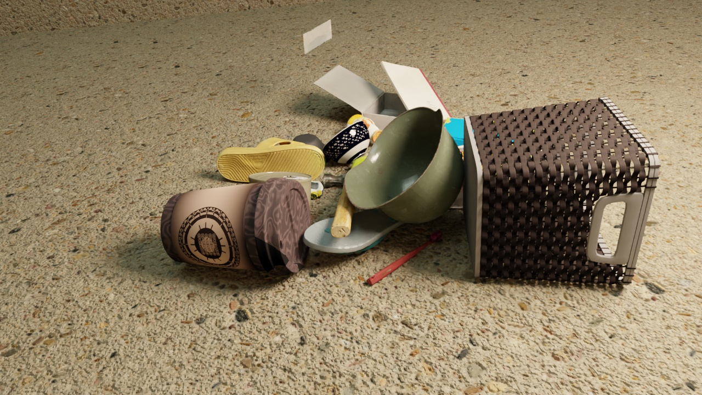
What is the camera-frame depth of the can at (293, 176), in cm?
102.3
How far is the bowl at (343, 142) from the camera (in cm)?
121.1
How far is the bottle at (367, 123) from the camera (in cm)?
131.2
